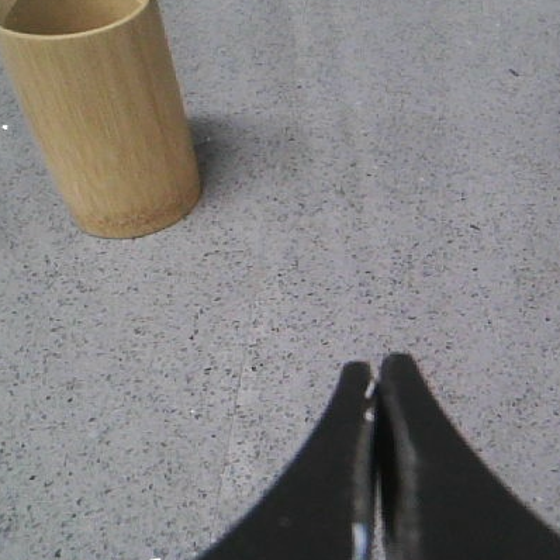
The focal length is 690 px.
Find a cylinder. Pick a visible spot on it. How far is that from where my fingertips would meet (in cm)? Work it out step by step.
Where the fingertips would meet: pixel (391, 411), depth ≈ 11.7 cm
Cylinder: pixel (107, 117), depth ≈ 34.0 cm
Ahead = object depth - fingertip depth = 34.0 - 11.7 = 22.3 cm
Right of the fingertips ≈ -13.3 cm
Down from the fingertips ≈ -8.3 cm
Straight-line distance = √(ahead² + right² + down²) = √(22.3² + (-13.3)² + (-8.3)²) = 27.3 cm
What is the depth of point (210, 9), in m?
0.599
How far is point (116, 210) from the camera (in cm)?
38.2
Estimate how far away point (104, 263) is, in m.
0.384
